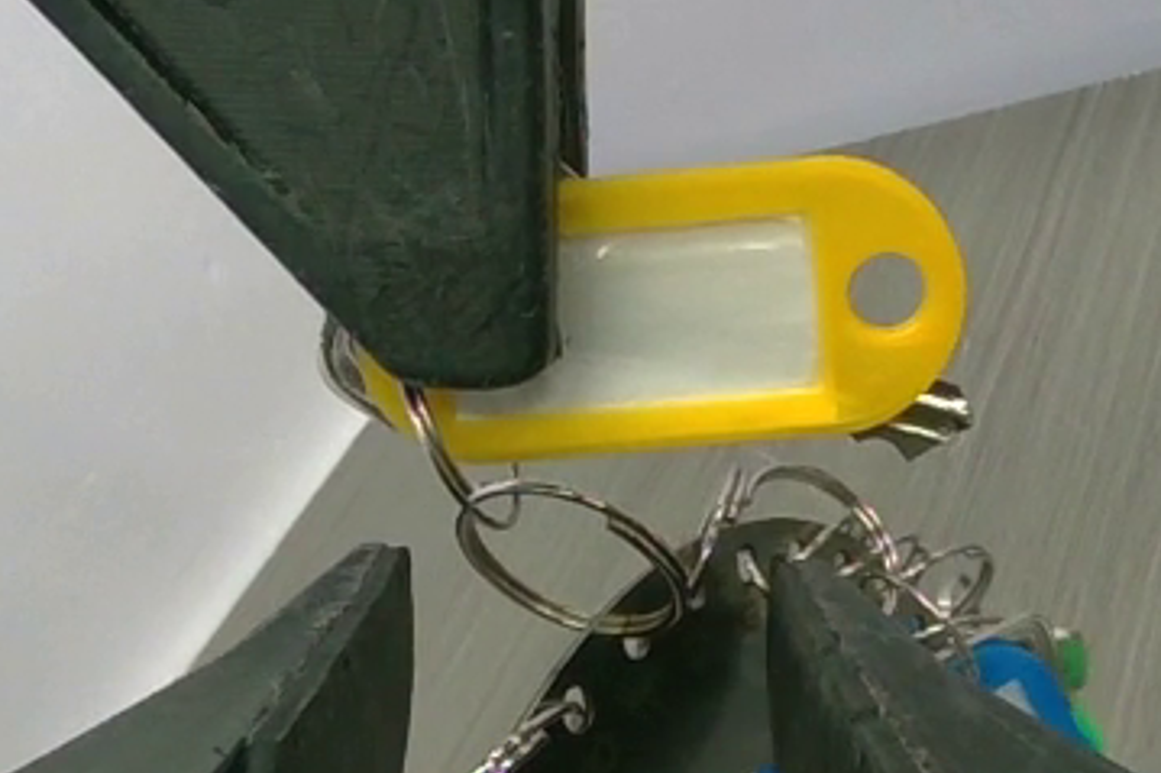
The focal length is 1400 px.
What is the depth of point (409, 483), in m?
0.75
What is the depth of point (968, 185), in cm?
66.8
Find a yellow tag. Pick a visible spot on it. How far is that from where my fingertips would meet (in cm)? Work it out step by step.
Where the fingertips would meet: pixel (587, 578), depth ~ 14.9 cm
Yellow tag: pixel (729, 350), depth ~ 10.9 cm
Ahead = object depth - fingertip depth = 10.9 - 14.9 = -4.0 cm
Right of the fingertips ~ 1.2 cm
Down from the fingertips ~ -2.2 cm
Distance = sqrt(ahead**2 + right**2 + down**2) = sqrt((-4.0)**2 + 1.2**2 + (-2.2)**2) = 4.7 cm
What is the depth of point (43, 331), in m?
0.73
